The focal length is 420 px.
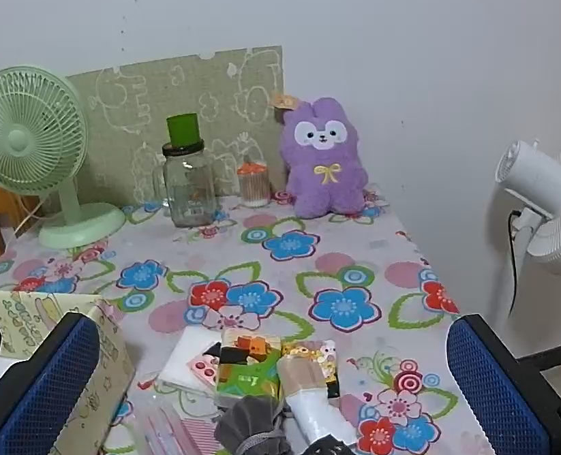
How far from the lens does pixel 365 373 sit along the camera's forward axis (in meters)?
0.370

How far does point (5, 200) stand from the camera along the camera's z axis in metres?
0.777

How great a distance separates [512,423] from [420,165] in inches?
31.41

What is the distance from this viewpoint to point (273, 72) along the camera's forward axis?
737mm

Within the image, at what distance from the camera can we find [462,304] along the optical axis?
97.6cm

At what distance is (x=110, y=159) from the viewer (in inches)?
31.25

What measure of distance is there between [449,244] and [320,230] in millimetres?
408

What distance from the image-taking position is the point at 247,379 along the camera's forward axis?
32.5cm

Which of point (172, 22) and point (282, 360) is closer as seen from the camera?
point (282, 360)

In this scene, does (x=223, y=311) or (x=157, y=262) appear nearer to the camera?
(x=223, y=311)

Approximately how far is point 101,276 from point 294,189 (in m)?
0.340

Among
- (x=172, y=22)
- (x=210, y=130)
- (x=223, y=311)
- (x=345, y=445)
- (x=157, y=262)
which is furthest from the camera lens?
(x=210, y=130)

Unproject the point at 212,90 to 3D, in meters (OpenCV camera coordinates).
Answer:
(-0.127, -0.254, 0.748)

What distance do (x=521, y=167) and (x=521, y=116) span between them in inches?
8.09

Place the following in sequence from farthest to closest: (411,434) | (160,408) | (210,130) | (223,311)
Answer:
(210,130) → (223,311) → (160,408) → (411,434)

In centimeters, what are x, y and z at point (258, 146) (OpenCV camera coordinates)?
(-4.2, -15.6, 79.6)

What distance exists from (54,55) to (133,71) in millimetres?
179

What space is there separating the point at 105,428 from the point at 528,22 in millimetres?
978

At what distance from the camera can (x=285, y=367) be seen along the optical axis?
333 millimetres

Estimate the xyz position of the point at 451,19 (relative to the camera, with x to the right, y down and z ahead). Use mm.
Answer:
(337, -399, 696)

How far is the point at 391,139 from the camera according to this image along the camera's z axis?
2.614 ft

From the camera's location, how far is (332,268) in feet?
1.786

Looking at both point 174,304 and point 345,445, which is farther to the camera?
point 174,304
